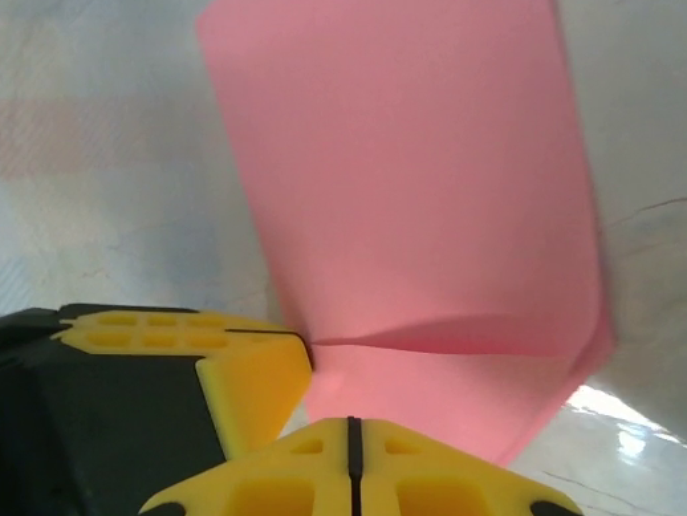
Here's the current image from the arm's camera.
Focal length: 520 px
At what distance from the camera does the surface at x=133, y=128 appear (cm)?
19.8 cm
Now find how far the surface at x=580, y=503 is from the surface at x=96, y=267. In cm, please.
23.4 cm
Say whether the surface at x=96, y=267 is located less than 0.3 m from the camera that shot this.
yep
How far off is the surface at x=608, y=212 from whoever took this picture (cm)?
9.0 cm
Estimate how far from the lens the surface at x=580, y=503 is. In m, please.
0.107 m
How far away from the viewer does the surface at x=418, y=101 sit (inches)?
4.3 in
